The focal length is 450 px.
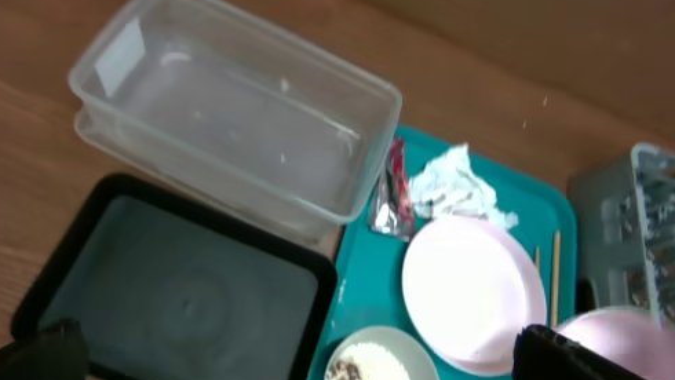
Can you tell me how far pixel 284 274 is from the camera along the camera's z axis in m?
0.50

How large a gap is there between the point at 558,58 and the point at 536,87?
55mm

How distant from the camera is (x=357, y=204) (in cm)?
45.3

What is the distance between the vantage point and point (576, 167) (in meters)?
0.70

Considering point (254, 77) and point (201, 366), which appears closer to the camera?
point (201, 366)

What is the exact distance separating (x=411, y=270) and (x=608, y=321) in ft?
0.66

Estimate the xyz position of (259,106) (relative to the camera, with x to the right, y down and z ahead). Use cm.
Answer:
(-10.1, -10.8, 57.2)

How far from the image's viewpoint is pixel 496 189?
2.077 feet

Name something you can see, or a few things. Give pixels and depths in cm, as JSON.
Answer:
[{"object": "chopstick", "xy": [555, 266], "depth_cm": 60.7}]

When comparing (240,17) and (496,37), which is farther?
(496,37)

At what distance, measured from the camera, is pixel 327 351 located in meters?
0.48

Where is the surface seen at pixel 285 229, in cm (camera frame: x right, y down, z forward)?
(-6.0, 4.5, 51.0)

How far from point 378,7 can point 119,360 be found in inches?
23.88

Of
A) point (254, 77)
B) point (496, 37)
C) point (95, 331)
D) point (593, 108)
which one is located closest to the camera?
point (95, 331)

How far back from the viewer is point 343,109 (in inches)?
22.54

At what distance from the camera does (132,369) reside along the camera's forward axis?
417 millimetres

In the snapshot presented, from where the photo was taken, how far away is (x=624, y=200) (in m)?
0.58

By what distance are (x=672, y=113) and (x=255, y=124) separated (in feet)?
2.16
